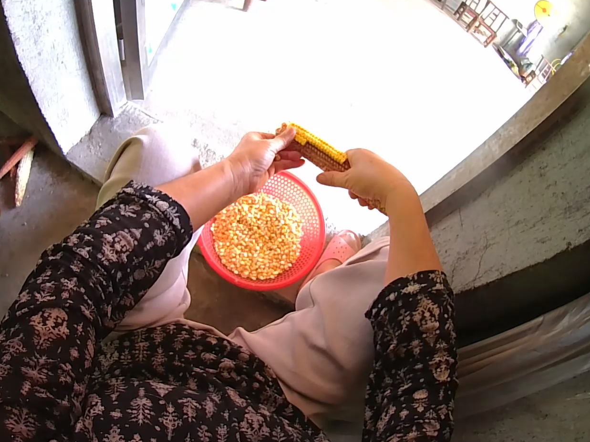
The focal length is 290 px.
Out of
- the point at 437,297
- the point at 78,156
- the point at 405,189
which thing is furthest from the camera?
the point at 78,156

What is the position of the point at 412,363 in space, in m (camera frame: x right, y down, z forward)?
(0.124, 0.142, 0.258)

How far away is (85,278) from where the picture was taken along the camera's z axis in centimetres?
19.9

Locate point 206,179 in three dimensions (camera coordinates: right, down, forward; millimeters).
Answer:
(-102, -49, 326)

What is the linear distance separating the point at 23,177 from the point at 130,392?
942mm

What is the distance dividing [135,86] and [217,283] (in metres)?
0.669

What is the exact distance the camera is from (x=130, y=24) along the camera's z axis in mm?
556

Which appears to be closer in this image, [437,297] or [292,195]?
[437,297]

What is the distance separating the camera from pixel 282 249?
74.1 centimetres

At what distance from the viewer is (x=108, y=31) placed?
532mm

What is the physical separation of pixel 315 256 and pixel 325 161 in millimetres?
341

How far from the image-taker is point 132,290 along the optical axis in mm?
266

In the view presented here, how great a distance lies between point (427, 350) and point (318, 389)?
0.158 metres

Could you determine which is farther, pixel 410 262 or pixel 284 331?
pixel 284 331

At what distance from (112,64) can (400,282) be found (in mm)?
868

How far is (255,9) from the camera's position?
1.314 meters

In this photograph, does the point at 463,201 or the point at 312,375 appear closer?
the point at 312,375

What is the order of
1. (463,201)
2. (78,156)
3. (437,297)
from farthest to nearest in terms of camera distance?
(78,156), (463,201), (437,297)

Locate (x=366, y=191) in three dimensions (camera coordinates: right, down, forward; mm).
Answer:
(89, -36, 356)

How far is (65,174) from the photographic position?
728 mm

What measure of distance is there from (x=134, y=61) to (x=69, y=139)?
31.8 centimetres

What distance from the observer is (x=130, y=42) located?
2.003ft

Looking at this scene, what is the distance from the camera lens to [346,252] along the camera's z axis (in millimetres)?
768
